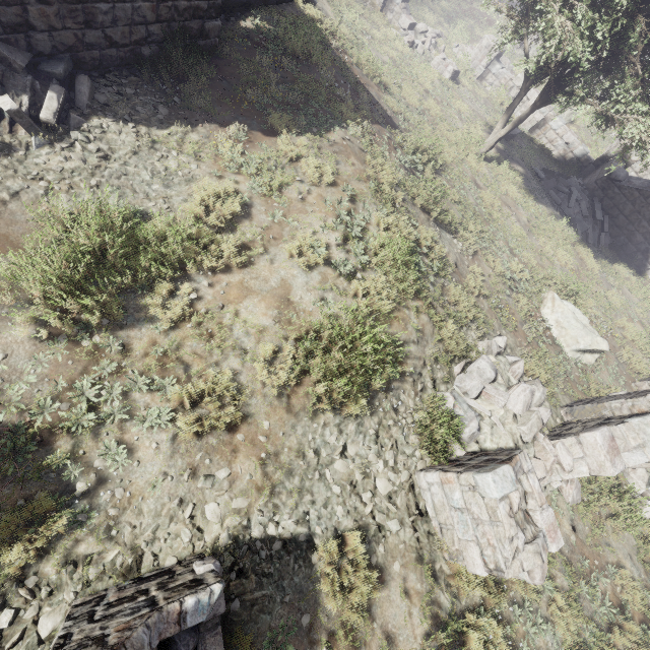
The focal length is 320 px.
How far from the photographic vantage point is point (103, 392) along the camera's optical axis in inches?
173

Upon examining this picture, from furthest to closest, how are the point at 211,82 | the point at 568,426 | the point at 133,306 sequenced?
the point at 211,82 → the point at 568,426 → the point at 133,306

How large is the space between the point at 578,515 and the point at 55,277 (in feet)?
34.2

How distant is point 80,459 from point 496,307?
989cm

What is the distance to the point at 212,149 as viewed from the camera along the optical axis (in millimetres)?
7062

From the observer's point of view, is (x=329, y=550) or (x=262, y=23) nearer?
(x=329, y=550)

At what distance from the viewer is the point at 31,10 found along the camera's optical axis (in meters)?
5.49

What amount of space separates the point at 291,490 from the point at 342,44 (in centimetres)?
1448

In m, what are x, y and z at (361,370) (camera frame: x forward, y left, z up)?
(5.24, -0.58, -0.73)

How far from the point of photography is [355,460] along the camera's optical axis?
5.13m

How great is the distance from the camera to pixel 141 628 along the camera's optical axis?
8.23ft

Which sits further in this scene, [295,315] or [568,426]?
[568,426]

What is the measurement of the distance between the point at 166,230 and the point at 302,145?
413 cm

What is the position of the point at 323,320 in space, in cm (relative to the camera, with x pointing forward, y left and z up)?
(563, 3, 8)

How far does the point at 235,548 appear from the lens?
405cm

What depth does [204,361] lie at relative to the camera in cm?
502

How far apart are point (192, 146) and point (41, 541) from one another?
22.9 feet

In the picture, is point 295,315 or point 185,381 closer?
point 185,381

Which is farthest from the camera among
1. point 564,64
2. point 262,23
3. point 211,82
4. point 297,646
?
point 564,64

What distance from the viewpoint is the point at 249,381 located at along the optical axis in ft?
16.3

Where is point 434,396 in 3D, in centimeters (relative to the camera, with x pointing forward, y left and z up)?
(623, -209, -137)

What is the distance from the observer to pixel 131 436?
4324 millimetres

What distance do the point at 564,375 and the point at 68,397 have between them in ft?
37.8
